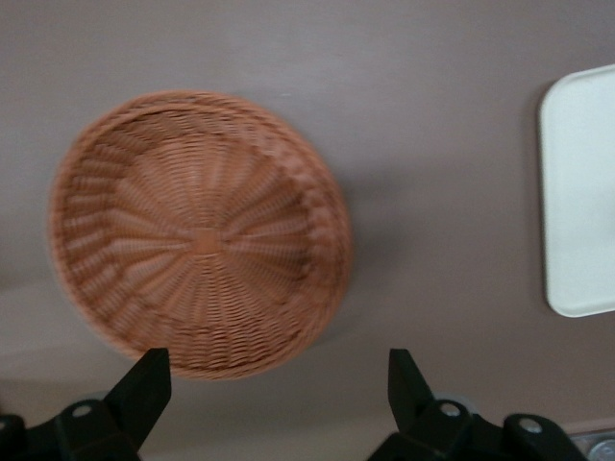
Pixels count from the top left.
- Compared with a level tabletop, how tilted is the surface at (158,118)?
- 63°.
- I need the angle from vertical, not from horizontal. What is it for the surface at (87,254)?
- 35°.
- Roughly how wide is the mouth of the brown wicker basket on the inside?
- 0.276 m.
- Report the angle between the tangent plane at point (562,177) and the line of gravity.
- 90°.
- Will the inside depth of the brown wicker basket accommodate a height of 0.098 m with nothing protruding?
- No.
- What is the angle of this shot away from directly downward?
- 16°.
